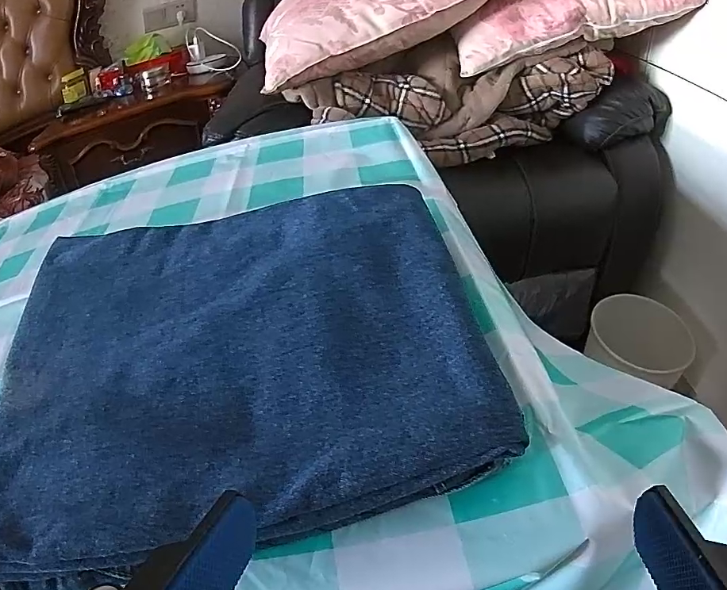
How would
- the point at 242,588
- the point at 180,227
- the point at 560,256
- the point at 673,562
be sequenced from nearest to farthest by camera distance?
the point at 673,562 → the point at 242,588 → the point at 180,227 → the point at 560,256

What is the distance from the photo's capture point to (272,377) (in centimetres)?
24.4

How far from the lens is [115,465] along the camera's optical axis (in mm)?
209

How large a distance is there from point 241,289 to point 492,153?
0.663 m

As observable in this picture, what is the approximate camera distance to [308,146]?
0.574 metres

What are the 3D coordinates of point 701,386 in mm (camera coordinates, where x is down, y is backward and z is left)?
(177, -842, -709)

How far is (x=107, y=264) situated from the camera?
0.343 meters

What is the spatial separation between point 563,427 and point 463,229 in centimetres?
20.2

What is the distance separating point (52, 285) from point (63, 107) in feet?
4.095

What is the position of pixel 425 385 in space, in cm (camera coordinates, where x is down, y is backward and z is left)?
(4.1, -22.0, -2.8)

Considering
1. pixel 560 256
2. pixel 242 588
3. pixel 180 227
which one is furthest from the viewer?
pixel 560 256

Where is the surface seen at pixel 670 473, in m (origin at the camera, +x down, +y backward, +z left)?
(0.096, -0.219, -0.168)

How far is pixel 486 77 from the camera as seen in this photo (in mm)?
793

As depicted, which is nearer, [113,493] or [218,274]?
[113,493]

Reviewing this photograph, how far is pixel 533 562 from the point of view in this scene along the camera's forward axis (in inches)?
7.16

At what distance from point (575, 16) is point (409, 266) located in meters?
0.723

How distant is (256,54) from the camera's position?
3.936 feet

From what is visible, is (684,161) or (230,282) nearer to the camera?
(230,282)

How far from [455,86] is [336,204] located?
601mm

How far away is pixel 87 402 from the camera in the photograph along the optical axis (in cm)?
24.9

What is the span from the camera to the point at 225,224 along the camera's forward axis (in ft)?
1.141

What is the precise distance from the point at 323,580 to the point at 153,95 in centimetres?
129.2

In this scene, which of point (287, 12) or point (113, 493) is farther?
point (287, 12)
